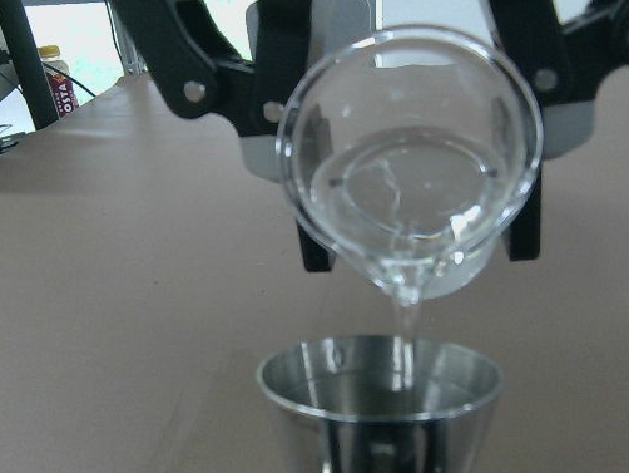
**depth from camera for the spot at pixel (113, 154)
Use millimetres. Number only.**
802

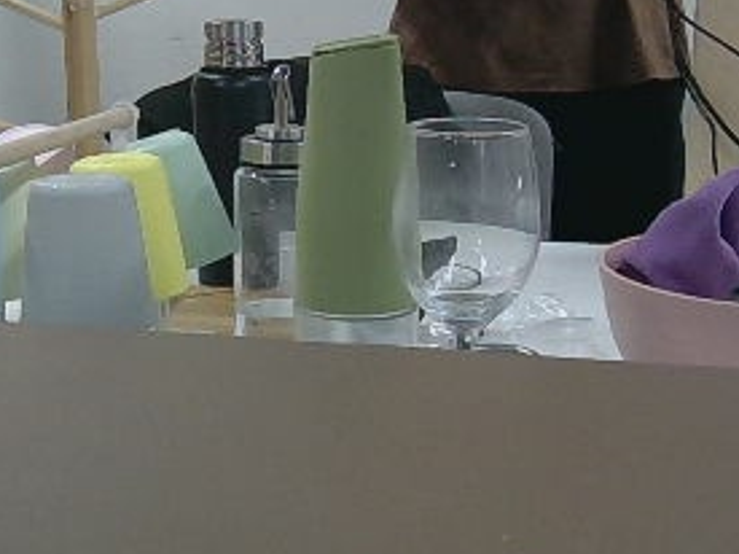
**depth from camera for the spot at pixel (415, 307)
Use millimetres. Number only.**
698

